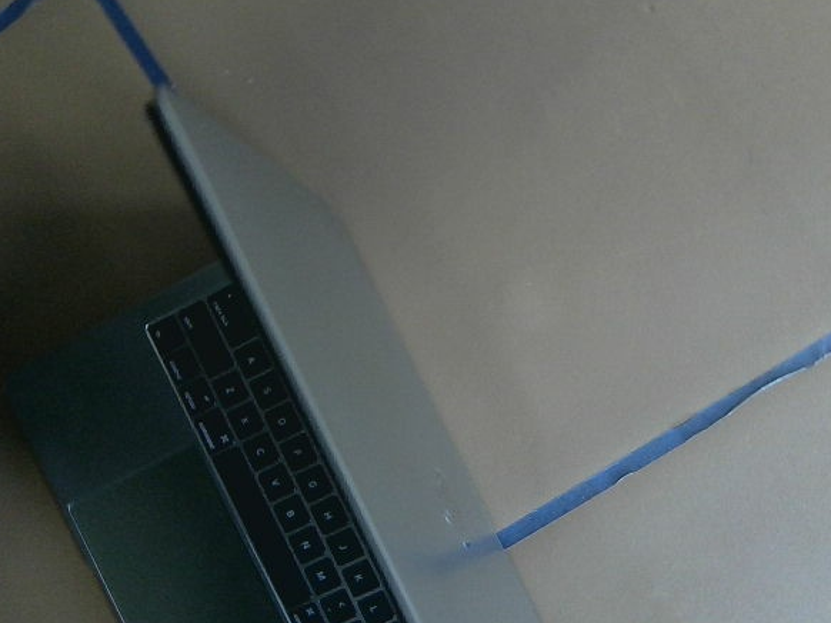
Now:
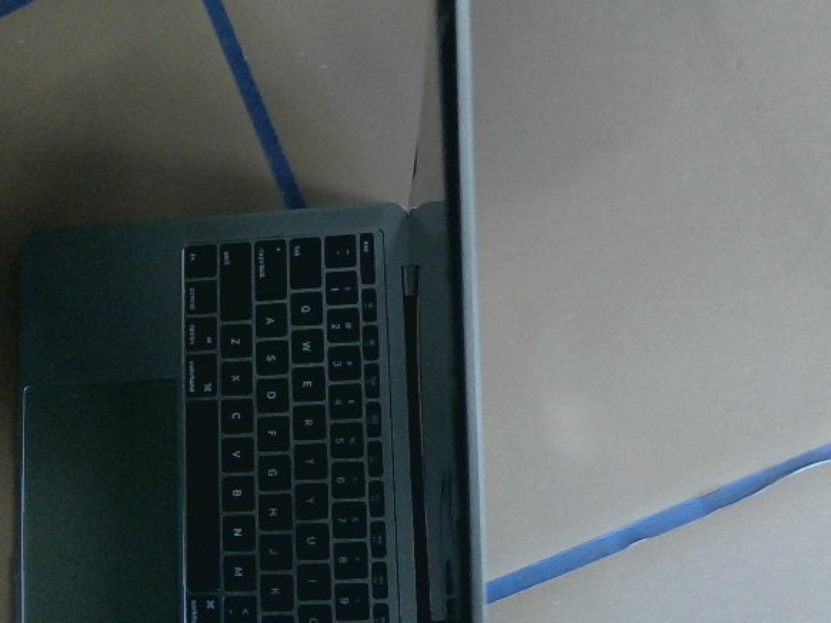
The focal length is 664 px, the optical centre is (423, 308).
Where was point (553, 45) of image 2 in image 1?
[469, 19]
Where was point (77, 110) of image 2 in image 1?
[25, 167]
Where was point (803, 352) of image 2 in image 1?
[752, 276]
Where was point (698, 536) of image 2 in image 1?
[679, 462]
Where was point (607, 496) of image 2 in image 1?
[591, 441]
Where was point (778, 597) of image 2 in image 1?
[760, 504]
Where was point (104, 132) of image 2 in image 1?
[55, 184]
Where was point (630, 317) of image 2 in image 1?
[586, 273]
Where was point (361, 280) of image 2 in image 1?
moved
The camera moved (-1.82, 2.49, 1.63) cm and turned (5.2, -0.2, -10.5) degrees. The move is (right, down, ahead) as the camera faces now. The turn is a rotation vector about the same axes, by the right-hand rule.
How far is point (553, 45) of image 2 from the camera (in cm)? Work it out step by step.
Same point in image 1: (469, 19)
Lens distortion: small
Without the rotation = (469, 19) rotated by (-5.2, 0.2, 10.5) degrees = (515, 101)
Parallax in y = 101 − 45 = 56 px
Pixels from centre = 101 − 308 = -207 px
Depth = (focal length × move down − pixels from centre × move ahead) ÷ parallax = (664 × 2.49 − (-207) × 1.63) ÷ 56 = (1653.36 − (-337.41)) ÷ 56 = 1990.77 ÷ 56 = 35.5 cm
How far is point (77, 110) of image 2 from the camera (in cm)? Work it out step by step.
Same point in image 1: (25, 167)
Lens distortion: small
Without the rotation = (25, 167) rotated by (-5.2, 0.2, 10.5) degrees = (62, 161)
Parallax in y = 161 − 110 = 51 px
Pixels from centre = 161 − 308 = -147 px
Depth = (focal length × move down − pixels from centre × move ahead) ÷ parallax = (664 × 2.49 − (-147) × 1.63) ÷ 51 = (1653.36 − (-239.61)) ÷ 51 = 1892.97 ÷ 51 = 37.1 cm
